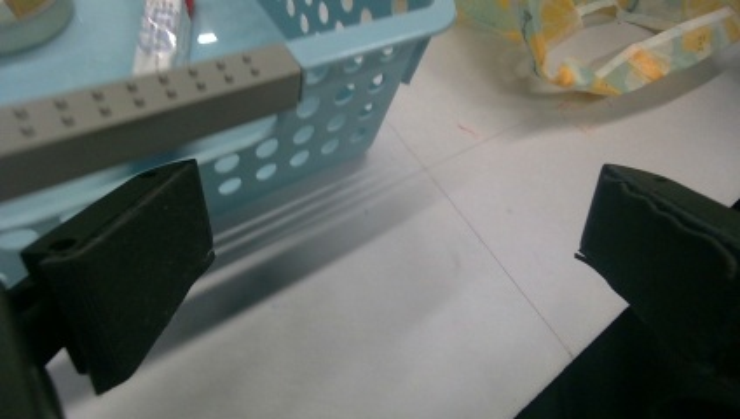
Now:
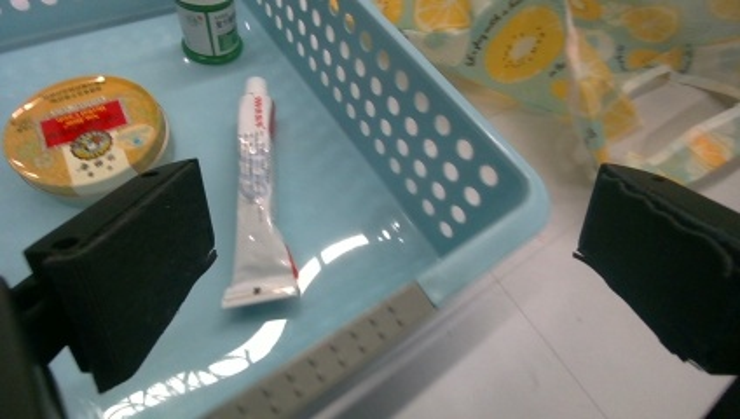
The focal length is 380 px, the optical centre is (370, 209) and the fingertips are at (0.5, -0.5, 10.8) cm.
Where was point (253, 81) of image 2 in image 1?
out of view
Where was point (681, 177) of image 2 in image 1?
[620, 88]
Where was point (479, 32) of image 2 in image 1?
out of view
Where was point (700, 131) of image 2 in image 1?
[640, 48]
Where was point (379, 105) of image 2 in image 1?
out of view
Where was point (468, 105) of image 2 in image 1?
out of view
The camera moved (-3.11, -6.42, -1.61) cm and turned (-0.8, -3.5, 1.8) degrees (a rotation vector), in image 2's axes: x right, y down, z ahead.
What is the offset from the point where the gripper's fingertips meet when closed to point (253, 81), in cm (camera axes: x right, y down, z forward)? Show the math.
Match in image 1: out of view, so can't triangulate
Depth ≈ 22.5 cm
Right of the camera = (x - centre x) * depth / focal length = (253 - 370) * 22.5 / 380 = -6.9 cm
Down from the camera = (y - centre y) * depth / focal length = (81 - 209) * 22.5 / 380 = -7.6 cm
From the fingertips = (right, down, depth) - fingertips = (-6.9, -7.6, 22.5) - (0.5, -0.5, 10.8) = (-7.4, -7.1, 11.7) cm
If I closed now, would that point be between the fingertips? no
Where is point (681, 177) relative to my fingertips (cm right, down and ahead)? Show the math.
Match in image 1: (620, 88)
Lens distortion: small
Without the rotation = (620, 88) rotated by (0.8, 3.5, -1.8) degrees = (652, 68)
Shift in y = 68 - 177 = -109 px
Pixels from centre = 68 - 209 = -141 px
Depth = (focal length * move down - pixels from centre * move ahead) / shift = (380 * (-6.42) - (-141) * (-1.61)) / (-109) = (-2439.6 - 227.01) / (-109) = -2666.61 / (-109) = 24.5 cm
Right of the camera ≈ 20.3 cm
Down from the camera ≈ -2.1 cm
From the fingertips = (right, down, depth) - fingertips = (20.3, -2.1, 24.5) - (0.5, -0.5, 10.8) = (19.8, -1.6, 13.7) cm
If I closed now, would that point be between the fingertips? no
